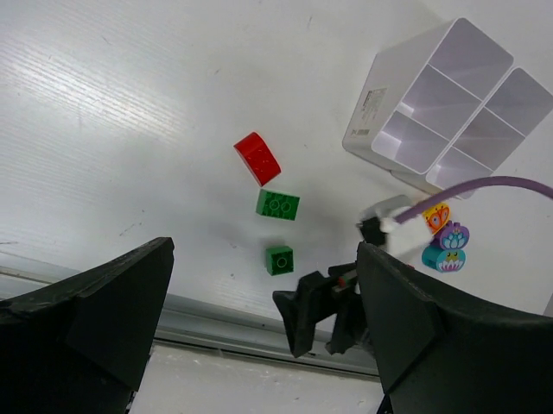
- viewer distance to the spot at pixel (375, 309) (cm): 11.9
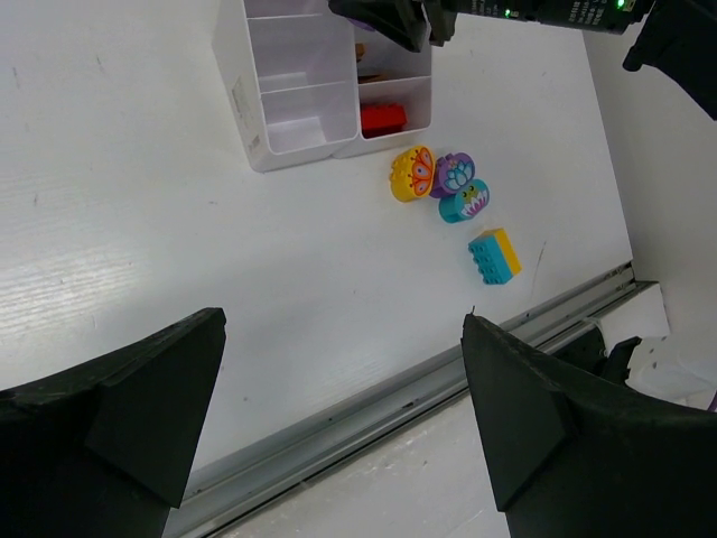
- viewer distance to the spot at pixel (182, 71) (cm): 42.2
